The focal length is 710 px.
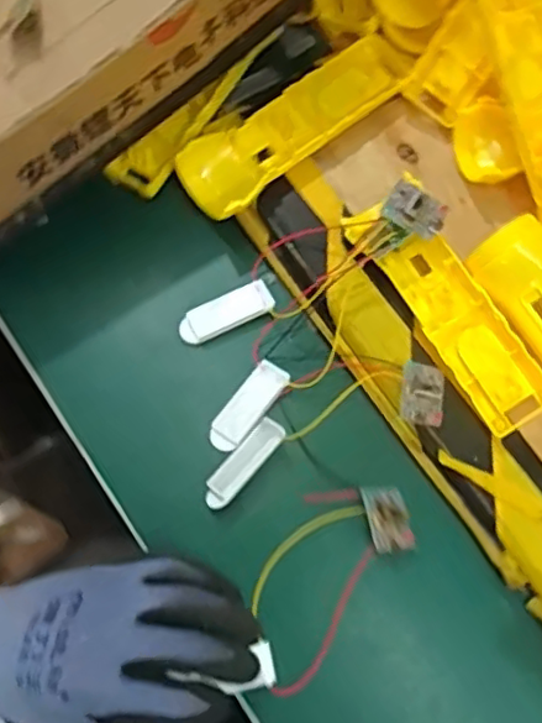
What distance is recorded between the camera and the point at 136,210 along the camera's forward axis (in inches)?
18.45

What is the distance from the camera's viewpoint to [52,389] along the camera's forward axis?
43.1cm

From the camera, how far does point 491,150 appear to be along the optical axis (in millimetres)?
454

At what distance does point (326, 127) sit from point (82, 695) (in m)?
0.348

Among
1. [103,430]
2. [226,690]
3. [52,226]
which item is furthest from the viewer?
[52,226]

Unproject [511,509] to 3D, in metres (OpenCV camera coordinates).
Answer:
(0.135, 0.083, 0.385)

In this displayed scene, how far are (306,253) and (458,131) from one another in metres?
0.132

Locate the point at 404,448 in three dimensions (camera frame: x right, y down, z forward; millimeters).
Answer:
(79, 51, 414)

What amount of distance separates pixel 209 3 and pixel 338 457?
26.4 cm

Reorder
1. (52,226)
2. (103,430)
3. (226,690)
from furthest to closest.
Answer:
1. (52,226)
2. (103,430)
3. (226,690)

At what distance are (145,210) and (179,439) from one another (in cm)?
15.3

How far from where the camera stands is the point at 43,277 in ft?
1.495

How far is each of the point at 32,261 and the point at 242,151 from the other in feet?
0.481

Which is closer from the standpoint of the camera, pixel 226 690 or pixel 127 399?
pixel 226 690

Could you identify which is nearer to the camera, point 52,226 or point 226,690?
point 226,690

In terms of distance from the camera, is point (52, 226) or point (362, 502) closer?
point (362, 502)

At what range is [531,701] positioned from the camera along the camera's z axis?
370mm

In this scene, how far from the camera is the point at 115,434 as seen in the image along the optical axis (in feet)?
1.371

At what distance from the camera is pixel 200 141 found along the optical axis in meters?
0.452

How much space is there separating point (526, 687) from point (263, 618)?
0.150 m

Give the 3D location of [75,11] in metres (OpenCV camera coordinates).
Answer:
(-0.128, -0.232, 0.500)

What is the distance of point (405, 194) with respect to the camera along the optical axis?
41.4 cm

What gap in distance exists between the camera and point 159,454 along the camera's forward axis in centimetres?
41.5
